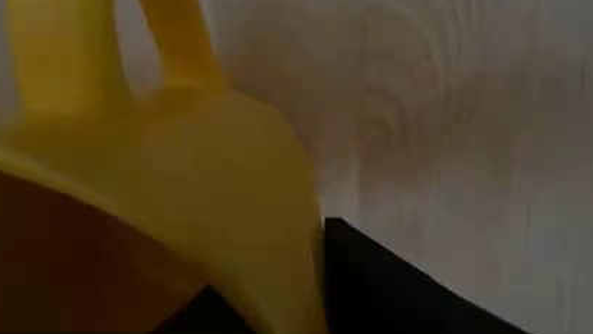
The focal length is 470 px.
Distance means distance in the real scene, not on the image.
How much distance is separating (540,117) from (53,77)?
12.3cm

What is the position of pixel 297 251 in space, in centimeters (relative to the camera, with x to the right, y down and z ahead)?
(0.0, 1.5, 8.4)

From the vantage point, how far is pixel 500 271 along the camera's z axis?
147 mm

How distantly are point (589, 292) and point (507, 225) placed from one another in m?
0.03

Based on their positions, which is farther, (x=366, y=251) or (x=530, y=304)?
(x=530, y=304)

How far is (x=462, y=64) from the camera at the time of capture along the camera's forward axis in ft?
0.43

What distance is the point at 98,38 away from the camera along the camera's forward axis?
6.5cm

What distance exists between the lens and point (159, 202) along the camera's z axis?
61 mm

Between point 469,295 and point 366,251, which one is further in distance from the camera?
point 469,295

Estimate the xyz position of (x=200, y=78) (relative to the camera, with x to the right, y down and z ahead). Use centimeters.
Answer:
(-2.4, -2.2, 11.4)

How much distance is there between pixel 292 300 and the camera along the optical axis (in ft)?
0.23

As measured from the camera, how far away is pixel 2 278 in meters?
0.10

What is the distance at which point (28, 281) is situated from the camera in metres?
0.10

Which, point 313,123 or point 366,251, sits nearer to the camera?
point 366,251

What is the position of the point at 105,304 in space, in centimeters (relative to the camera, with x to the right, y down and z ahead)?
(-4.8, 3.5, 11.4)

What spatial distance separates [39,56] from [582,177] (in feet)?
0.45

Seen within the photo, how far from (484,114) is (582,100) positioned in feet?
0.08

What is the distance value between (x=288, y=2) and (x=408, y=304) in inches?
3.73

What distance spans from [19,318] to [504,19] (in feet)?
0.47

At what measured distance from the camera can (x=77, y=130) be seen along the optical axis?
0.06 metres

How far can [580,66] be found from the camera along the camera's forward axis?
12.8cm
